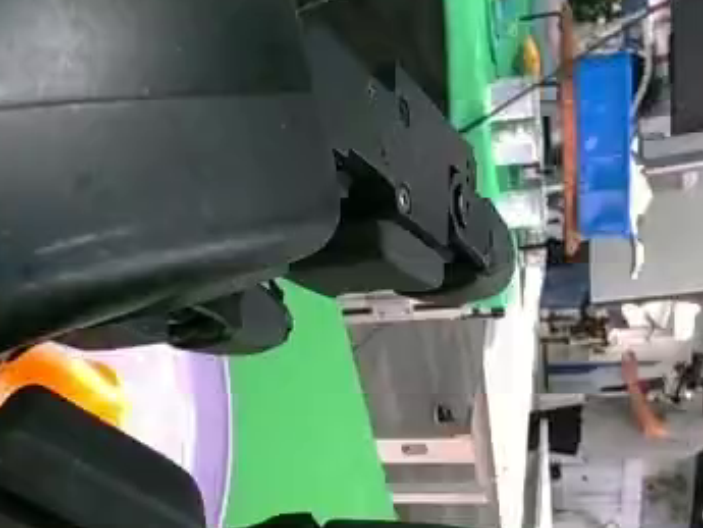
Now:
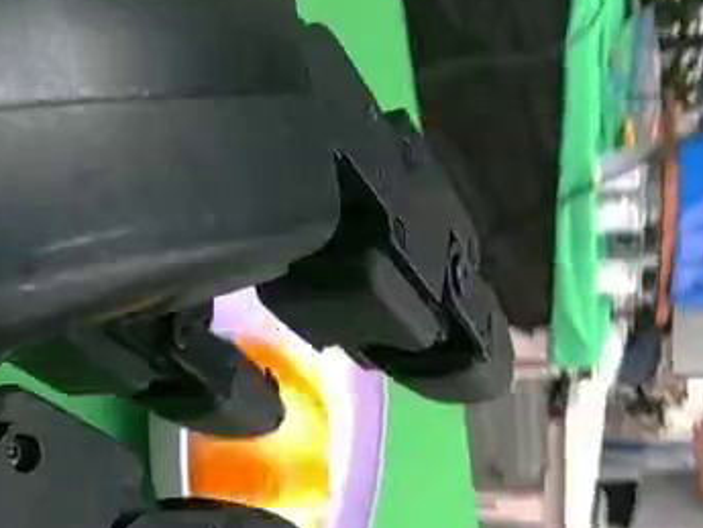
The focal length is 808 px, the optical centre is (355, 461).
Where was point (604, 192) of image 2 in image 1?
[498, 122]
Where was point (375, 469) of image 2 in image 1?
[225, 453]
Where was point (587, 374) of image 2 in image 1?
[500, 311]
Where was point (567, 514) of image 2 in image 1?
[496, 448]
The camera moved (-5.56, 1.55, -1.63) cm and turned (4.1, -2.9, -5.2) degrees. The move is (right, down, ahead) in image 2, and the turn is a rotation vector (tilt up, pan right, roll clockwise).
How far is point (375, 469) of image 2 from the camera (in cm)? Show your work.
Match in image 1: (225, 453)
Lens distortion: small
Without the rotation = (225, 453) rotated by (-4.1, 2.9, 5.2) degrees = (265, 501)
Parallax in x = 265 - 375 = -110 px
Pixels from centre = 265 - 355 = -90 px
Depth = (focal length * move right - pixels from centre * move ahead) / parallax = (808 * (-5.56) - (-90) * (-1.63)) / (-110) = (-4492.48 - 146.7) / (-110) = -4639.18 / (-110) = 42.2 cm
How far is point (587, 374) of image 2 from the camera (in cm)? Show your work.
Match in image 1: (500, 311)
Lens distortion: small
Without the rotation = (500, 311) rotated by (-4.1, 2.9, 5.2) degrees = (551, 384)
Parallax in x = 551 - 587 = -36 px
Pixels from centre = 551 - 355 = 196 px
Depth = (focal length * move right - pixels from centre * move ahead) / parallax = (808 * (-5.56) - 196 * (-1.63)) / (-36) = (-4492.48 - (-319.48)) / (-36) = -4173 / (-36) = 115.9 cm
